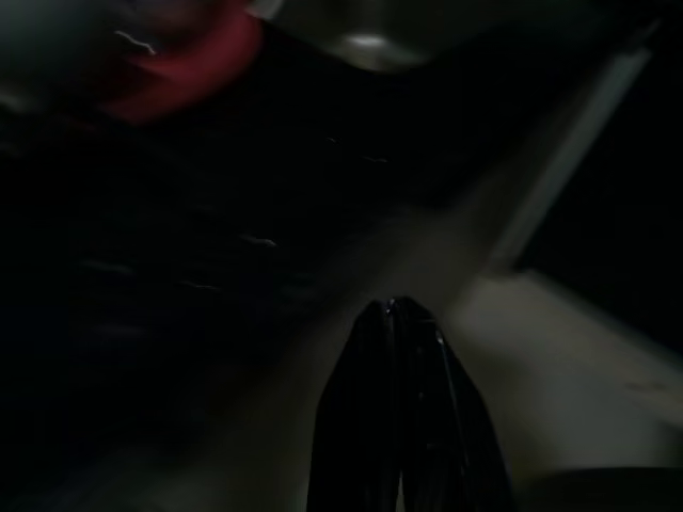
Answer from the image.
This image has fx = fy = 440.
1. does the point at (406,312) sit further than 180 millimetres away from the lens
(a) Yes
(b) No
b
2. What's the depth of the point at (446,354) in this frame?
(a) 716 millimetres
(b) 168 millimetres
(c) 347 millimetres
(d) 81 millimetres
d
3. What's the depth of the point at (383,490) in this frame?
(a) 67 millimetres
(b) 32 millimetres
a
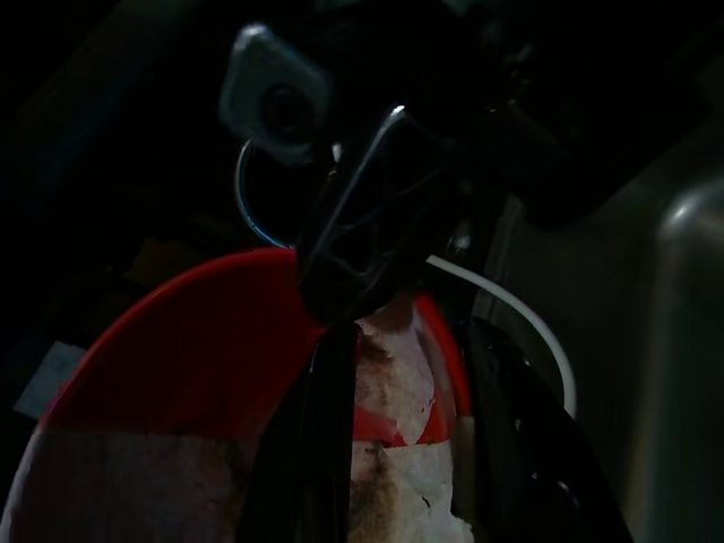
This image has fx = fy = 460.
4. does the point at (639,472) sit further than 210 millimetres away from the lens
(a) No
(b) Yes
b
5. What's the depth of the point at (472,287) in this frame?
(a) 907 millimetres
(b) 2684 millimetres
(c) 1561 millimetres
(d) 527 millimetres
d
6. What's the depth of the point at (58,438) in this frame?
(a) 69 millimetres
(b) 31 millimetres
(c) 326 millimetres
(d) 150 millimetres
d
